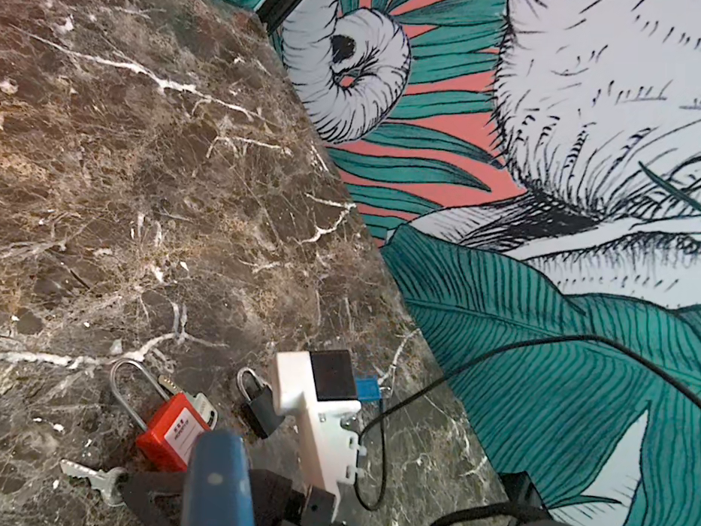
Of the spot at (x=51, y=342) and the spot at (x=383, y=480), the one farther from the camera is the spot at (x=383, y=480).
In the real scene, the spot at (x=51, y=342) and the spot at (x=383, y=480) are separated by 32.8 centimetres, point to point.
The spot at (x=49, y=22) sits 38.6 centimetres from the camera.
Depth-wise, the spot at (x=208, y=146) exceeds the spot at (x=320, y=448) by 22.5 centimetres.
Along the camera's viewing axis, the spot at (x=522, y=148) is 71.5 centimetres out.
